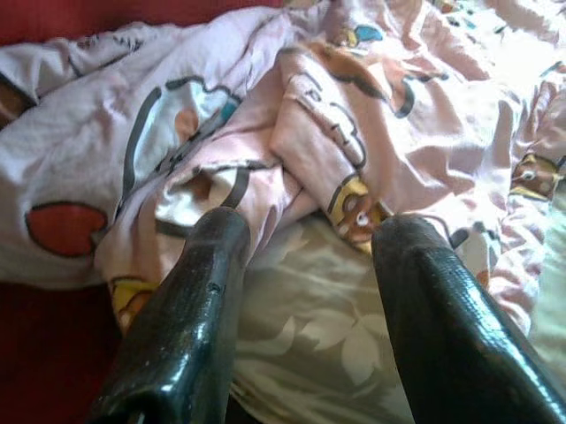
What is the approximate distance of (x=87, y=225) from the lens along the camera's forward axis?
30.8 centimetres

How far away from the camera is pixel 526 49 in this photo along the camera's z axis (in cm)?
68.8

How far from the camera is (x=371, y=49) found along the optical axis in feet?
1.804

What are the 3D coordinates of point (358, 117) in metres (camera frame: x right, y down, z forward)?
(0.073, -0.094, 0.348)

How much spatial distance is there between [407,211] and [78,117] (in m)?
0.304

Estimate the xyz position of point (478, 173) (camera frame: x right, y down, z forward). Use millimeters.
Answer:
(202, -42, 368)

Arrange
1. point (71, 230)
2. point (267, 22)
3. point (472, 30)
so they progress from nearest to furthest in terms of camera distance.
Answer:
1. point (71, 230)
2. point (267, 22)
3. point (472, 30)

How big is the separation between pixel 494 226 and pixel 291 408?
26.7 cm

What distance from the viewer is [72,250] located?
1.043ft

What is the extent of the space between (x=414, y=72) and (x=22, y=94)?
1.301 feet

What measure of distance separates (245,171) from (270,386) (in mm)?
216

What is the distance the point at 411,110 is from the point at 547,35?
607 mm

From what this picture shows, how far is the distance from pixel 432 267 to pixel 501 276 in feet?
0.912

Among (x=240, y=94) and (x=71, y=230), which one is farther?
(x=240, y=94)

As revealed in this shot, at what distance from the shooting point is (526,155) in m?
0.397

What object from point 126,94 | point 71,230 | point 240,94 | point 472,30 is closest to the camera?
point 71,230

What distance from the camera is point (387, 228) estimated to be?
96 millimetres

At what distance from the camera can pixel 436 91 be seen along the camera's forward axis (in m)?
0.388

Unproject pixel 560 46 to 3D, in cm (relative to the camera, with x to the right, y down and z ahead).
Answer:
(55.2, -33.6, 70.6)

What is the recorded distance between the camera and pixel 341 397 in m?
0.314

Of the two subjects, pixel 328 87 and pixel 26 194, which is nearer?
pixel 26 194

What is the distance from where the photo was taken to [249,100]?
377 mm
